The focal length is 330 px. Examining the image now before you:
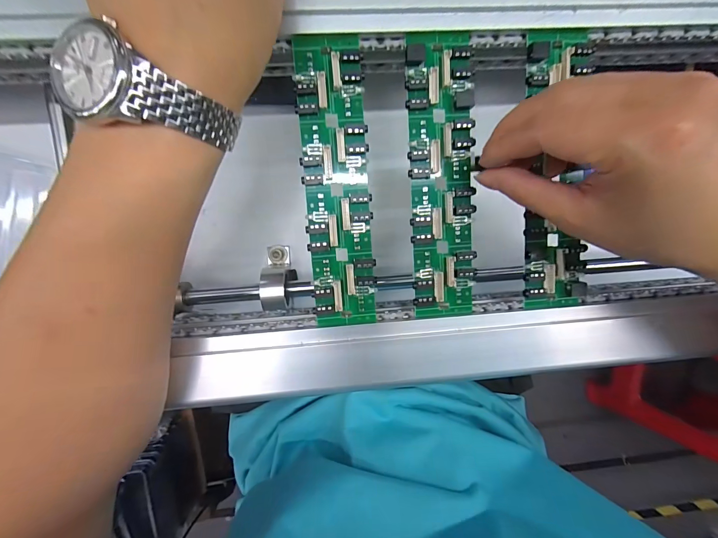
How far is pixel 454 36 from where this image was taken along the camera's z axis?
208 mm

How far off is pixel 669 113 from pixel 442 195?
11.7 centimetres

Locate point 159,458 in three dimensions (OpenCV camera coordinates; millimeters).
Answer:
(-307, 292, 502)

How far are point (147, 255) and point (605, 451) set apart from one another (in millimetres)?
1443

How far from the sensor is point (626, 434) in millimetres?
1063

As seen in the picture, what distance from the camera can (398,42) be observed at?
21.0cm

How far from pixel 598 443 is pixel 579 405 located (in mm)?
146

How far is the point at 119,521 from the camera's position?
1.454ft

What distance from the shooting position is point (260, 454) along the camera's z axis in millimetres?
360

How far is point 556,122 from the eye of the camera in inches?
5.83

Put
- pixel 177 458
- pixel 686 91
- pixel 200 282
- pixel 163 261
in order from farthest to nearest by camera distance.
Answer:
pixel 177 458
pixel 200 282
pixel 163 261
pixel 686 91

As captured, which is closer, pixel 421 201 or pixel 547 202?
pixel 547 202

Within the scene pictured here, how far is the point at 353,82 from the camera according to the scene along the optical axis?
0.21m

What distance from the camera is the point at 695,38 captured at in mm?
222

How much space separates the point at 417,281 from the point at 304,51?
165mm

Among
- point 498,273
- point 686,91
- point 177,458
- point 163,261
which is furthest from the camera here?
point 177,458

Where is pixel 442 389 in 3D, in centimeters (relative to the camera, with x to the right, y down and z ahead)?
(9.0, 13.0, 35.0)

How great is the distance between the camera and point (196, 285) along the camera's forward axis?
0.30m

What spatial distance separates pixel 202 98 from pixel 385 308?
0.608ft

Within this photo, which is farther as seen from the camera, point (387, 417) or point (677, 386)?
point (677, 386)

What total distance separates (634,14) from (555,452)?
1271 mm

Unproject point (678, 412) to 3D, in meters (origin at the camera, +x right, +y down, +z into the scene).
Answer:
(1.089, 0.492, 1.112)
